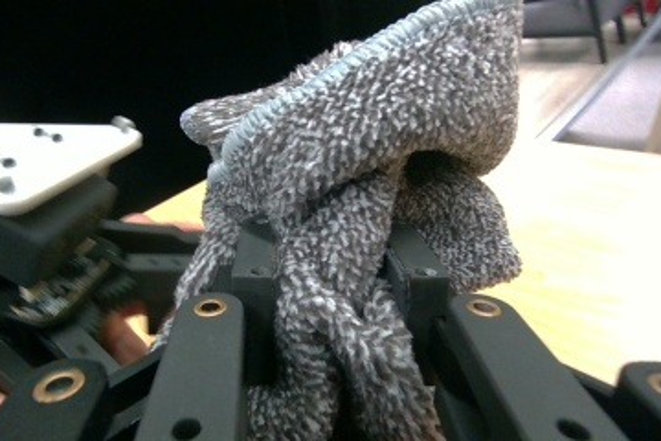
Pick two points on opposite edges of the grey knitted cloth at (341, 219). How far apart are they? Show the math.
Real size ≈ 7.6 cm
Edges: (205, 218), (504, 221)
Apparent size = sqrt((504 - 205)^2 + (221 - 218)^2) = 299 px
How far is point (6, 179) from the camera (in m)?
0.119
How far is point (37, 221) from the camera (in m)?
0.123
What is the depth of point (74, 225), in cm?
13.3
